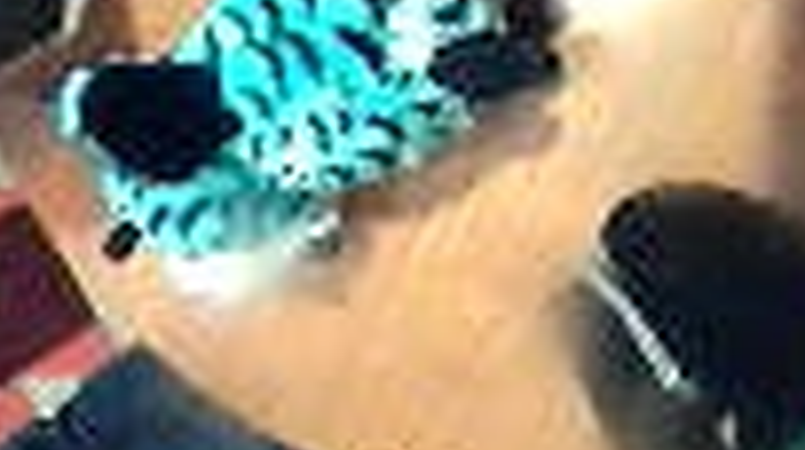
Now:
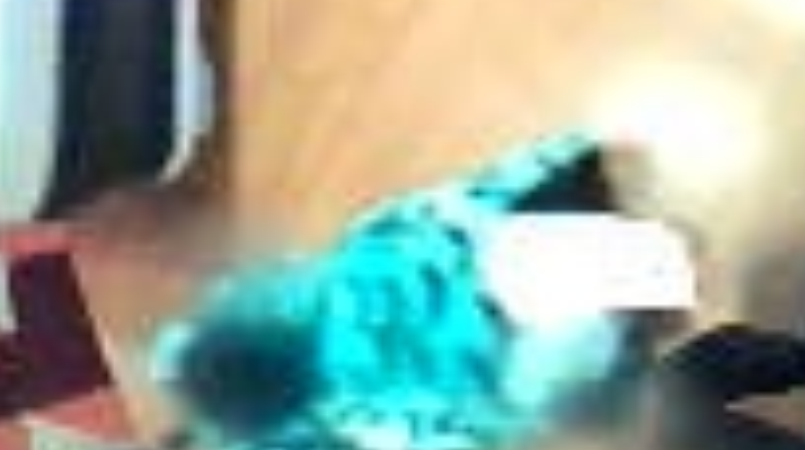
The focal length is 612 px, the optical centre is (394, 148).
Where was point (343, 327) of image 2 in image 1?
[234, 55]
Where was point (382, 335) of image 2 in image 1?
[269, 47]
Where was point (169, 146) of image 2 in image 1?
[61, 5]
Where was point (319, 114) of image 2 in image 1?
out of view
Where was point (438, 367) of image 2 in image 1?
[322, 55]
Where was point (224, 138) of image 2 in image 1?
out of view
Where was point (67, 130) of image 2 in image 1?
out of view
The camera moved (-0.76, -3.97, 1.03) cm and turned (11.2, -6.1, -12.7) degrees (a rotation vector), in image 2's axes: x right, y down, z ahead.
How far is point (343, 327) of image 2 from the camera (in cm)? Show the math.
In image 1: (234, 55)
Lens distortion: small
Corrected for the turn = (234, 55) rotated by (-11.2, 6.1, 12.7) degrees = (314, 151)
Shift in y = 151 - 327 = -176 px
Pixels from centre = 151 - 148 = 3 px
Depth = (focal length × move down - pixels from centre × move ahead) / shift = (612 × (-3.97) - 3 × 1.03) / (-176) = (-2429.64 - 3.09) / (-176) = -2432.73 / (-176) = 13.8 cm
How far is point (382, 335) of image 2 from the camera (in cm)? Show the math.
In image 1: (269, 47)
Lens distortion: small
Corrected for the turn = (269, 47) rotated by (-11.2, 6.1, 12.7) degrees = (348, 150)
Shift in y = 150 - 335 = -185 px
Pixels from centre = 150 - 148 = 2 px
Depth = (focal length × move down - pixels from centre × move ahead) / shift = (612 × (-3.97) - 2 × 1.03) / (-185) = (-2429.64 - 2.06) / (-185) = -2431.7 / (-185) = 13.1 cm
